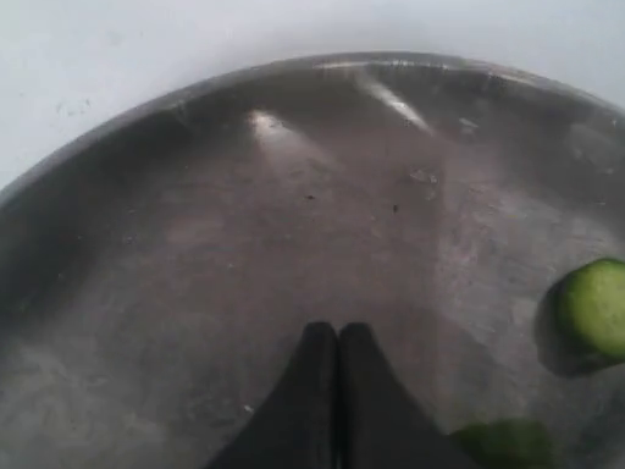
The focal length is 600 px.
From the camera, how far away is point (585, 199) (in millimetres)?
167

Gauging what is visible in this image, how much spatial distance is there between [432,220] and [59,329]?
97 mm

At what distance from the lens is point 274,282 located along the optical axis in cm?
15.3

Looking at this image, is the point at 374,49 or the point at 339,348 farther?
the point at 374,49

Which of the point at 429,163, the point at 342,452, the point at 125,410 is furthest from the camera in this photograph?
the point at 429,163

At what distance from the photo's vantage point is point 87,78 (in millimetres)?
162

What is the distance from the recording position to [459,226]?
16.3cm

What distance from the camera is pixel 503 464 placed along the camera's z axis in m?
0.145

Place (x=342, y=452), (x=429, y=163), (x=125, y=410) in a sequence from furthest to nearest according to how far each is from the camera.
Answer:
(x=429, y=163), (x=125, y=410), (x=342, y=452)

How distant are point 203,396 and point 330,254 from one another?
0.046m

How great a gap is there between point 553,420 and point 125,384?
104mm

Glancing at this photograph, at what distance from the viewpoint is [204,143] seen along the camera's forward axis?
0.160 meters

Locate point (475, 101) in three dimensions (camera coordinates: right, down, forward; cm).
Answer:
(4.6, -3.7, 16.7)

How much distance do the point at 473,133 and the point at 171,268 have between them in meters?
0.090

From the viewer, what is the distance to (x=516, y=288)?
16.0 cm

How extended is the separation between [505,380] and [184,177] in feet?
0.319

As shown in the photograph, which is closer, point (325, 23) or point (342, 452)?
point (342, 452)

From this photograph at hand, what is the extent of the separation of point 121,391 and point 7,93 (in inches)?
3.25

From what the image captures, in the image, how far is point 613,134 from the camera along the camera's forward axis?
0.557ft

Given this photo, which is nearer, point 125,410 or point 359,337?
point 359,337

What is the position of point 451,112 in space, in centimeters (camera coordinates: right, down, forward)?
(3.9, -3.4, 16.7)

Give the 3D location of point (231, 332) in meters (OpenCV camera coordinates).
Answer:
(-0.020, 0.024, 0.149)

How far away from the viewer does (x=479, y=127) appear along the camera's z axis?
168mm
